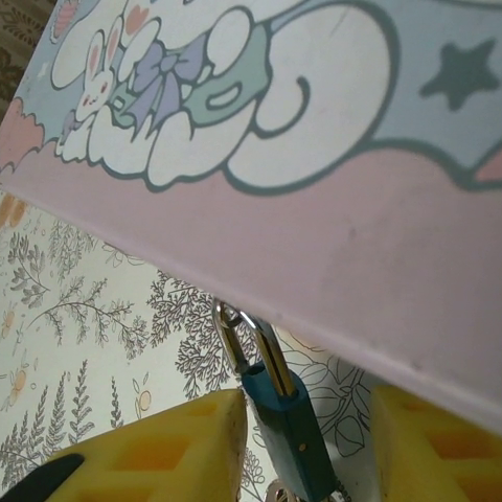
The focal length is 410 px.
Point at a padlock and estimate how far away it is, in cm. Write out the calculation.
Position in the image: (277, 394)
Edges: (254, 407), (305, 386)
Span in the image = sqrt((305 - 254)^2 + (407 - 386)^2) = 55 px
Real span ≈ 1.1 cm
Distance from the camera = focal length * real span / span in the image = 410 * 1.1 / 55 = 8.2 cm
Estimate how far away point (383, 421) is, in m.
0.079
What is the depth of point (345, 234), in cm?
3.1
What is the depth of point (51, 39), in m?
0.108
